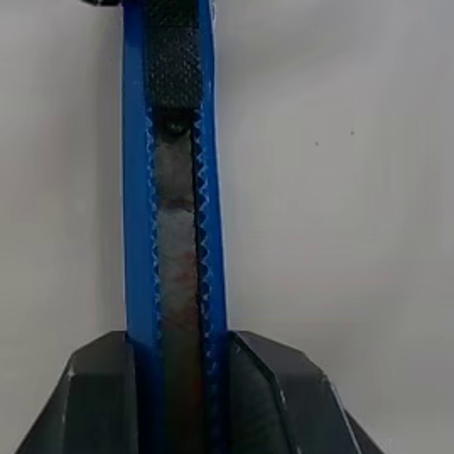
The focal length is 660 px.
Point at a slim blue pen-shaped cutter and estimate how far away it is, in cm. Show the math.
Pixel: (172, 237)
Edge pixels: (125, 293), (223, 289)
Span in pixels = sqrt((223 - 125)^2 + (293 - 289)^2) = 98 px
Actual span ≈ 1.4 cm
Distance = focal length * actual span / span in pixels = 660 * 1.4 / 98 = 9.4 cm
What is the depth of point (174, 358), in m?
0.09
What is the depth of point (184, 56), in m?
0.10
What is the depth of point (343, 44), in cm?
12.3
